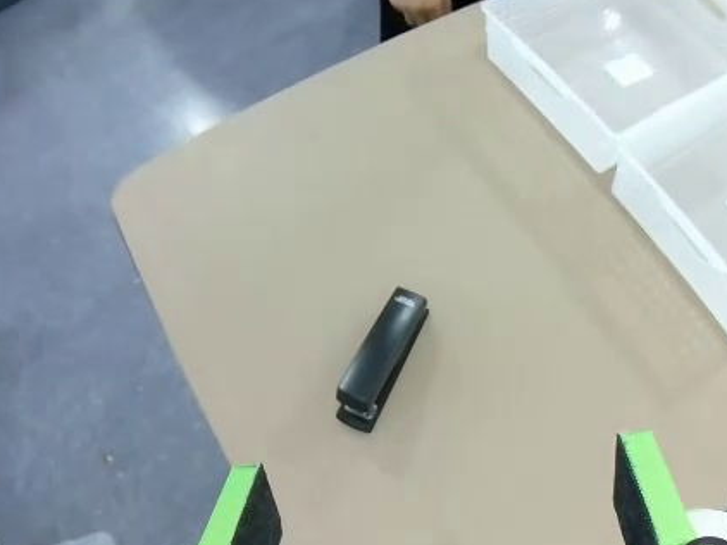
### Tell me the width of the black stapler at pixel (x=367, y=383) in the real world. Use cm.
Approximately 4 centimetres.

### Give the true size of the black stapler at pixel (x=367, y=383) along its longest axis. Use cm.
Approximately 12 centimetres.

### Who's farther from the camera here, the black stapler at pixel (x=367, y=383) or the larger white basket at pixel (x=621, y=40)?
The larger white basket.

